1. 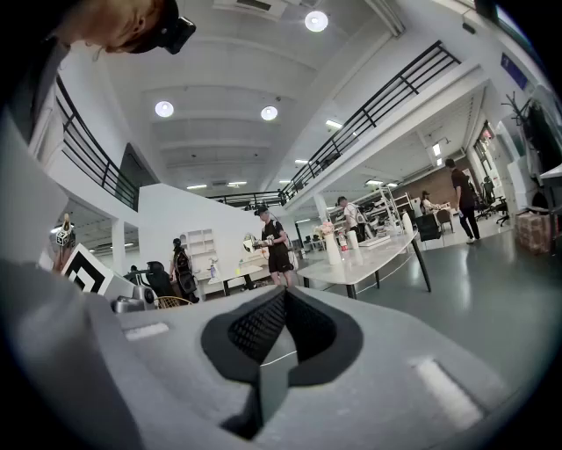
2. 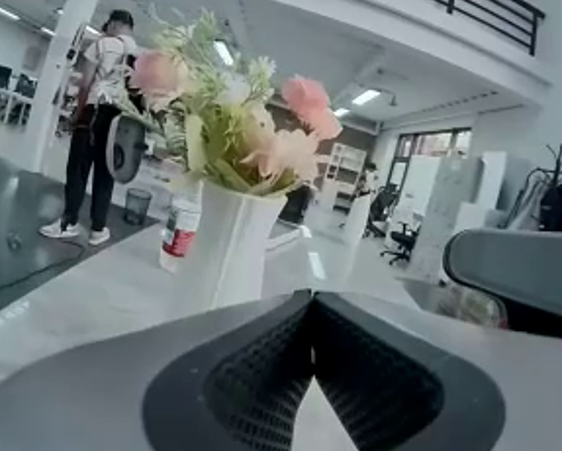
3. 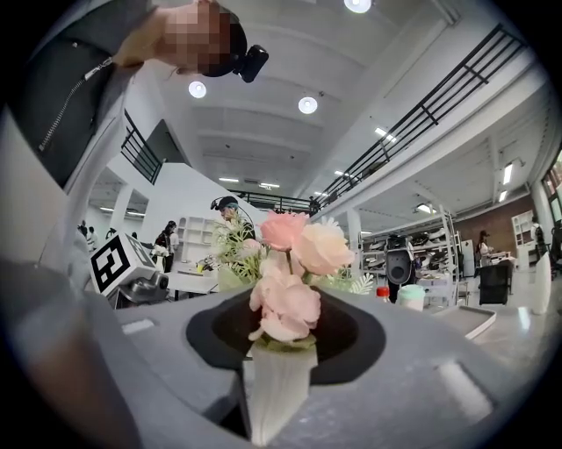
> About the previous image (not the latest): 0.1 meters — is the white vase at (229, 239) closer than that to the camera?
no
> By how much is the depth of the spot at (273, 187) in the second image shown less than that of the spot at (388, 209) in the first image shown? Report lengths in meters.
2.40 meters
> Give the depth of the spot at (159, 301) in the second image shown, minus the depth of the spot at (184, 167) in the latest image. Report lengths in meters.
-3.05 meters
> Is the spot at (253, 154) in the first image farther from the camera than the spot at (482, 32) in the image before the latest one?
yes
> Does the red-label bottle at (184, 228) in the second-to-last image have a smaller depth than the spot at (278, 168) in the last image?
yes
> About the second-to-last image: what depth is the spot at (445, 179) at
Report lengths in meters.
3.86 meters
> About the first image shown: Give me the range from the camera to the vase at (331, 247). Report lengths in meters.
1.01 meters
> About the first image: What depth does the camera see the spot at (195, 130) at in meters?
4.49 meters
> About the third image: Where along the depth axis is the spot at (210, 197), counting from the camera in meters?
3.52 meters
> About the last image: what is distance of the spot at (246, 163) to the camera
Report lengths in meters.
7.30 meters
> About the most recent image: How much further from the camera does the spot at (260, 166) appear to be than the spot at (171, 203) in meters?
4.47 meters
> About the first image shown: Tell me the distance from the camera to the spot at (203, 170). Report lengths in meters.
7.10 meters
